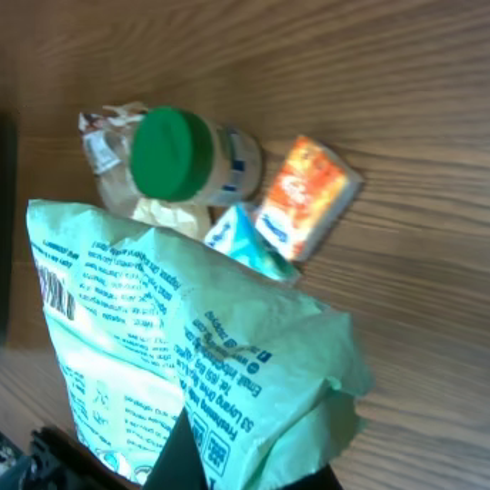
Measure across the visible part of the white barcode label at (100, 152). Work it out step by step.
Physical size ≈ 3.9 cm
Opposite edges: (91, 132), (109, 169)
Size in the image = √((109 − 91)² + (169 − 132)²) = 41 px
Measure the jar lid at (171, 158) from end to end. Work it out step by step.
Physical size ≈ 6.2 cm
Opposite edges: (164, 200), (181, 110)
Size in the image = √((181 − 164)² + (200 − 110)²) = 92 px
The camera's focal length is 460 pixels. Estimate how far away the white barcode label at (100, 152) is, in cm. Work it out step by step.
Distance from the camera = focal length × physical size ÷ size in the image = 460 × 3.9 ÷ 41 = 43.8 cm
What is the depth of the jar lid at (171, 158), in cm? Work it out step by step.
Distance from the camera = focal length × physical size ÷ size in the image = 460 × 6.2 ÷ 92 = 31.0 cm
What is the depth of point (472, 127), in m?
0.28
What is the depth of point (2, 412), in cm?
66.4
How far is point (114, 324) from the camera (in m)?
0.10
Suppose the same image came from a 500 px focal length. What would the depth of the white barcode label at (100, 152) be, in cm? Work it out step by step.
Distance from the camera = focal length × physical size ÷ size in the image = 500 × 3.9 ÷ 41 = 47.6 cm
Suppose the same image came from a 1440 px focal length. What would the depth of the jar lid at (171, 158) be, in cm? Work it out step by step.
Distance from the camera = focal length × physical size ÷ size in the image = 1440 × 6.2 ÷ 92 = 97.0 cm
